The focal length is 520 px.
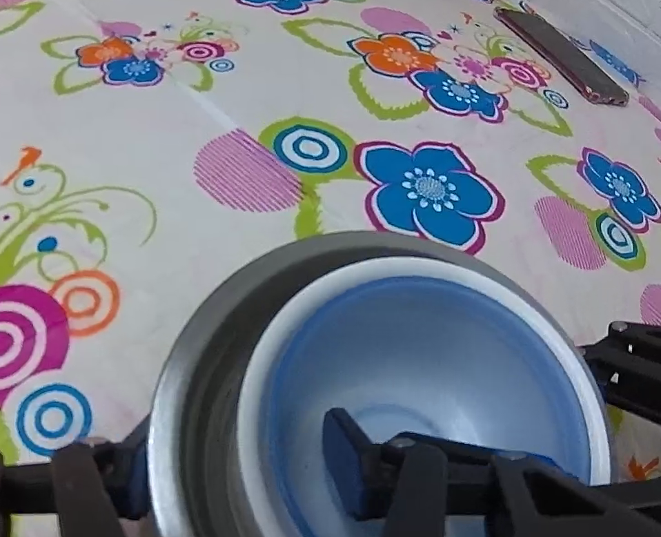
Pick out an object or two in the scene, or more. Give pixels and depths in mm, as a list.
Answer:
- steel bowl [194, 388]: 115 mm
- tabletop [173, 127]: 251 mm

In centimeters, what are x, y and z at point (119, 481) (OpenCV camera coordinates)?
(-4.2, 4.3, 9.2)

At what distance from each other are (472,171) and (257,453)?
8.95 inches

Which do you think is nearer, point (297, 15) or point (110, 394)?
point (110, 394)

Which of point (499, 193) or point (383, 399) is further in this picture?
point (499, 193)

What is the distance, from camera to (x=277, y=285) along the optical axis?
13.9 centimetres

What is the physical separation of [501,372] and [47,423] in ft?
0.499

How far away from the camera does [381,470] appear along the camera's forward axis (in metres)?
0.107

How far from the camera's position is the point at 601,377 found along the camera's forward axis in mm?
174

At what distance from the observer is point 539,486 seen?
0.085 m

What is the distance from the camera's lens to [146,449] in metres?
0.105

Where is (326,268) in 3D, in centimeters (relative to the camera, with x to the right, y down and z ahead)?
(-0.1, 0.0, 14.9)

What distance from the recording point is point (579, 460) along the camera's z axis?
131 millimetres

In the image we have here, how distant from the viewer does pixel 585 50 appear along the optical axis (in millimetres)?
493

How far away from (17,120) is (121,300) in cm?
13.6

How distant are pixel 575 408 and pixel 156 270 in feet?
0.523

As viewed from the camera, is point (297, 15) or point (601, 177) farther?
point (297, 15)

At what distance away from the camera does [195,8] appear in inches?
13.56
